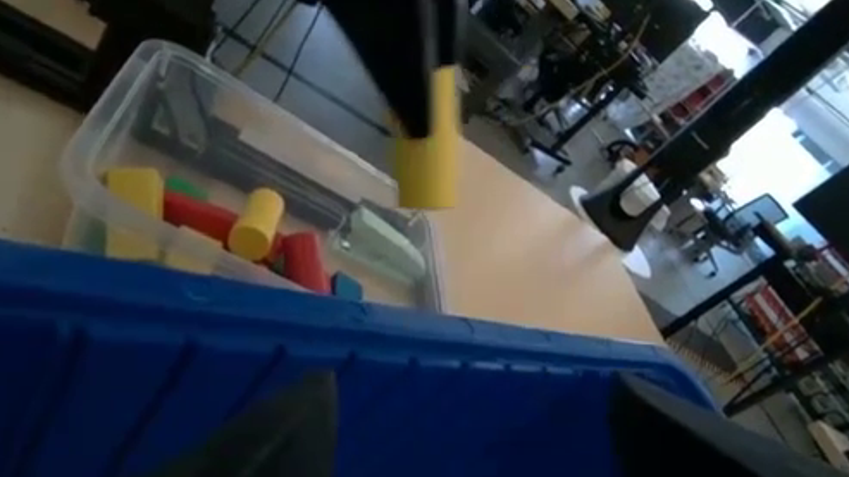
> If this photo were printed on thin paper and viewed through the back against a light, would the yellow block at (426,157) appear to the left or right of the yellow cylinder at (259,221)?
left
> If depth keying removed only the more distant of the yellow block at (426,157) and the red block at (190,212), would the red block at (190,212) stay in the picture?
no
> Looking through the back of a transparency of this image, is the yellow block at (426,157) on the right or left of the red block at (190,212)?
left
> For someone being photographed and looking back at this camera, is the yellow cylinder at (259,221) on their left or right?
right
> If someone said the camera shows the red block at (190,212) on the gripper's left, would you disagree or agree?
agree
